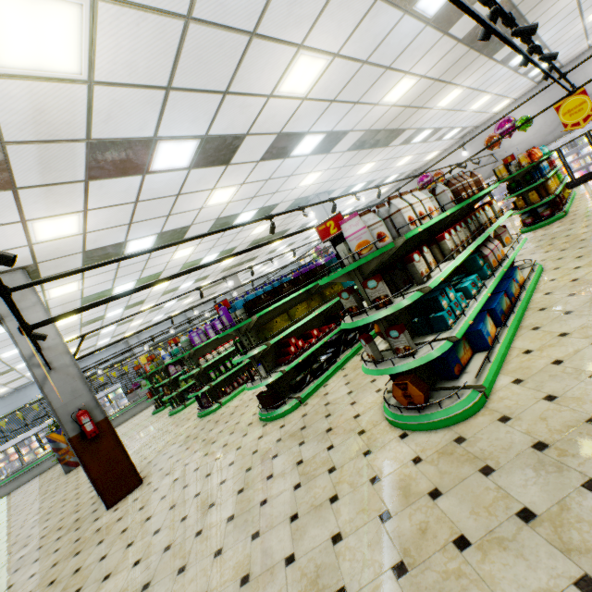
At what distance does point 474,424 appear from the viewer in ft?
9.40

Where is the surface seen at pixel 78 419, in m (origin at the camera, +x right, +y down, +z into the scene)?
(-4.18, 2.37, 5.68)

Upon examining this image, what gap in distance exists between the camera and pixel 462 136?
52.4 ft

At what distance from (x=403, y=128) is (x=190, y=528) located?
11.6m

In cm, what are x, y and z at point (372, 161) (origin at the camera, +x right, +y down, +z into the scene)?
(300, -530, 1165)

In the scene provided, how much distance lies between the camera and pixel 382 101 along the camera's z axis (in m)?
7.20

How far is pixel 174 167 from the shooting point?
213 inches

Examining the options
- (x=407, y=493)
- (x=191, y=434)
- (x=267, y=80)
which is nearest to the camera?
(x=407, y=493)

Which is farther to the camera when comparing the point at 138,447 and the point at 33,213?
the point at 138,447

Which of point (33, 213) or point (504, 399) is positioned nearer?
point (504, 399)

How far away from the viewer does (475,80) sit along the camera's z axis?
30.1 feet

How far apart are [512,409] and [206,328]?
27.1ft

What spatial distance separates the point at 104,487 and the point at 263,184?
7759 millimetres

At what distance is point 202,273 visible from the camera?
1484 centimetres

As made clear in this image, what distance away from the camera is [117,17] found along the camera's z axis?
277 cm

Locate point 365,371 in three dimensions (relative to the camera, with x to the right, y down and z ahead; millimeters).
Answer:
(838, 904, 3551)

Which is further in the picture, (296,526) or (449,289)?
(449,289)

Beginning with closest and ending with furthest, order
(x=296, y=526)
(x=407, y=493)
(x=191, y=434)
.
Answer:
(x=407, y=493), (x=296, y=526), (x=191, y=434)

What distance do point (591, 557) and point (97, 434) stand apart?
6978 mm

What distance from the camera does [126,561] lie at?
3.71 m

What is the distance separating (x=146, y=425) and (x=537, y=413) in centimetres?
1369

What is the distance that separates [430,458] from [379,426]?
93 cm

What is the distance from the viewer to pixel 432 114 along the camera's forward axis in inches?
394
